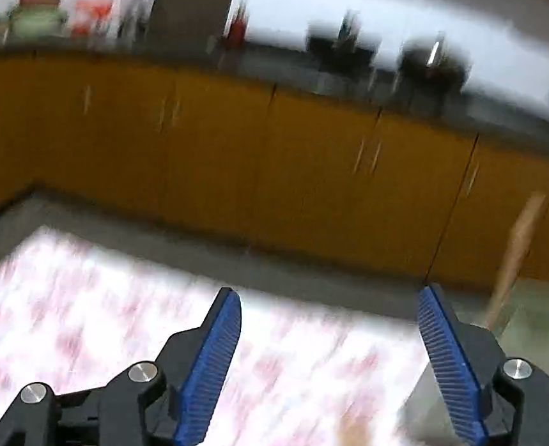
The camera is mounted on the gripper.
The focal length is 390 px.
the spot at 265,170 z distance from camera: 1.5 m.
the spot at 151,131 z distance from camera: 1.5 m.
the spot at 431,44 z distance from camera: 1.4 m.
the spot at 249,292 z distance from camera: 1.4 m.
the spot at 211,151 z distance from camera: 1.5 m.
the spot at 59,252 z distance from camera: 0.4 m.
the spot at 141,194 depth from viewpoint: 1.6 m.
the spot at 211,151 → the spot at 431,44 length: 1.0 m.
